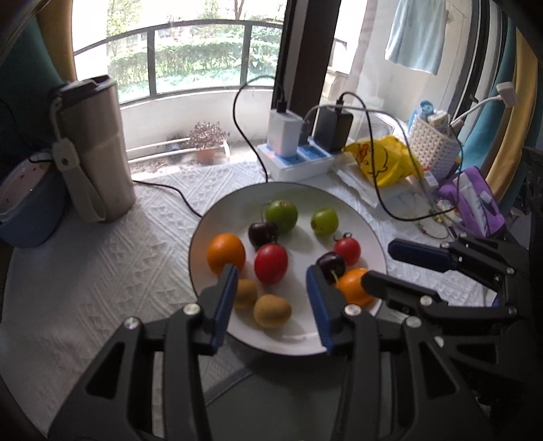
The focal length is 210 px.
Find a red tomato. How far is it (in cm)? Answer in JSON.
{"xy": [272, 259], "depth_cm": 15.6}
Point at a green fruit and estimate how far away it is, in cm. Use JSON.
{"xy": [281, 213], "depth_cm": 19.9}
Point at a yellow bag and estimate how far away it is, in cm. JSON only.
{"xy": [393, 161], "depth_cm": 24.4}
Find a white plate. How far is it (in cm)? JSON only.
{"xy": [232, 215], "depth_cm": 20.6}
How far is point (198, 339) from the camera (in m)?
0.066
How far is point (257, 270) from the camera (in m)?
0.158
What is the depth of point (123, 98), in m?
1.150
